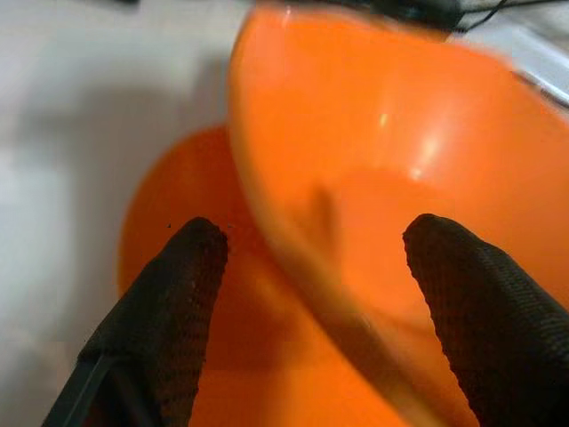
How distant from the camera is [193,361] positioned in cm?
7.1

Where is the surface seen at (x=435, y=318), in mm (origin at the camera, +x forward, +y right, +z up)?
(85, 36, -24)

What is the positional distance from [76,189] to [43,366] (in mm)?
69

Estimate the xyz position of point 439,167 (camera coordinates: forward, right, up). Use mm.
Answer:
(196, 85, 28)

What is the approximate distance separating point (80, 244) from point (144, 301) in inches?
3.73

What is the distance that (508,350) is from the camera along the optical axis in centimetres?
6.0

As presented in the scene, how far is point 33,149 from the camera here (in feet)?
0.502

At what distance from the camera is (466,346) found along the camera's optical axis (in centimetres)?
7.1

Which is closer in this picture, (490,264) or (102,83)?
(490,264)

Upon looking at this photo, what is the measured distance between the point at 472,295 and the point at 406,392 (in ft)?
0.079

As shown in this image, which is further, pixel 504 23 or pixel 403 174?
pixel 504 23

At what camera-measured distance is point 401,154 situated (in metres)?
0.195

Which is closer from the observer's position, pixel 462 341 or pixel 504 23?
pixel 462 341

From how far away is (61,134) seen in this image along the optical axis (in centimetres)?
16.0

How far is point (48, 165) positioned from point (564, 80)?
496mm

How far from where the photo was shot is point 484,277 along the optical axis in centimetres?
7.1

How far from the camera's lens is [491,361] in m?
0.064
